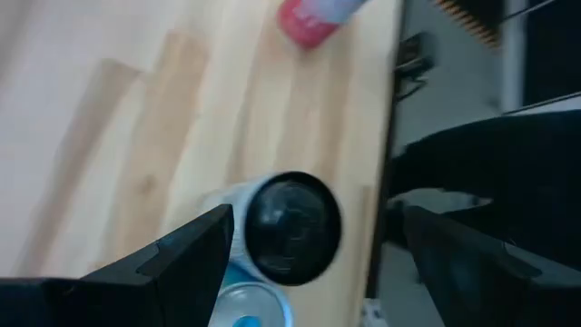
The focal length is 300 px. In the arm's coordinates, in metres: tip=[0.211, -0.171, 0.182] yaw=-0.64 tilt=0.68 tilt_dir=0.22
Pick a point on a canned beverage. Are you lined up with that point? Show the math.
Canned beverage: at (311, 18)
Going straight down, the gripper lands at: (280, 216)
Offset right in the image ~ 0.085 m
Offset up in the image ~ 0.198 m
Image right, in the arm's axes = (cos(yaw), sin(yaw)) = (cos(-0.64), sin(-0.64)) = (0.802, -0.597)
Image up, in the arm's axes = (-sin(yaw), cos(yaw)) = (0.597, 0.802)
Move = offset right * image right + offset up * image up = 0.085 * (0.802, -0.597) + 0.198 * (0.597, 0.802) = (0.186, 0.108) m
New position = tip + move = (0.211, -0.171) + (0.186, 0.108) = (0.397, -0.063) m
Length of the move = sqrt(0.186**2 + 0.108**2) = 0.215 m
Lined up (within 0.02 m)? 0.215 >= 0.02, so no
